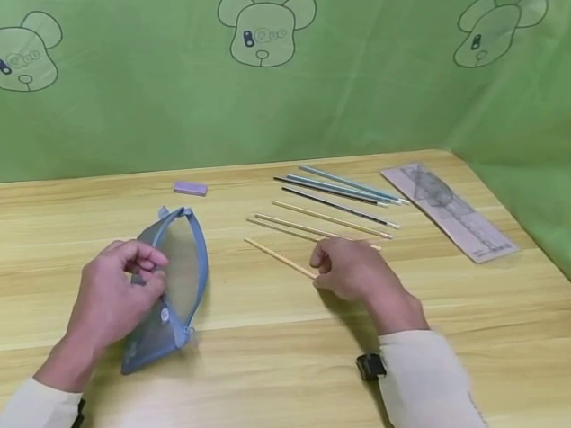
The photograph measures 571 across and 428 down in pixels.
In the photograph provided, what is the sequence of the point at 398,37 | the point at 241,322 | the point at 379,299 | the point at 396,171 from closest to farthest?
the point at 379,299
the point at 241,322
the point at 398,37
the point at 396,171

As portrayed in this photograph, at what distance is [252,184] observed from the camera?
2.433 feet

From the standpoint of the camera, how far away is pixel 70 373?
367 millimetres

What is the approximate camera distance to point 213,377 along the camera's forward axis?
0.517 metres

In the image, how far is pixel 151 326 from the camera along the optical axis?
0.488 meters

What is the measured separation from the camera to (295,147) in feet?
2.572

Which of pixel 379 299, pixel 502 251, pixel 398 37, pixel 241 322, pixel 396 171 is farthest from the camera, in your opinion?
pixel 396 171

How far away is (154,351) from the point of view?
0.470 metres

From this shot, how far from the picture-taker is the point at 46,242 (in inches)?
23.85

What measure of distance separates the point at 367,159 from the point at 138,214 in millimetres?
426

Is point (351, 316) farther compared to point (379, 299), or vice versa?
point (351, 316)

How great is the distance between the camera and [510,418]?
56.7 centimetres

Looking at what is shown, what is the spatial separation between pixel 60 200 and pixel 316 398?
0.489 m

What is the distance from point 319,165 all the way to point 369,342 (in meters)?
0.351

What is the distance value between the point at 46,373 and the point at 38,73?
1.313ft

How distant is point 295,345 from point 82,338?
27.4 centimetres

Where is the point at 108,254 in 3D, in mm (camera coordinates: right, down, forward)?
(-182, 48, 429)

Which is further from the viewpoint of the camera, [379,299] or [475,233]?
[475,233]

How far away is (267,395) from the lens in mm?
514

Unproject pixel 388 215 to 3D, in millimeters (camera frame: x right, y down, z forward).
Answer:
(154, 1, 737)

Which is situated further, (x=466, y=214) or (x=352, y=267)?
(x=466, y=214)

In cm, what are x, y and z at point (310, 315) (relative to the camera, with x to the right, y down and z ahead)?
(2.8, 14.4, 59.4)

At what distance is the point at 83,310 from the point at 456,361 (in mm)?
355
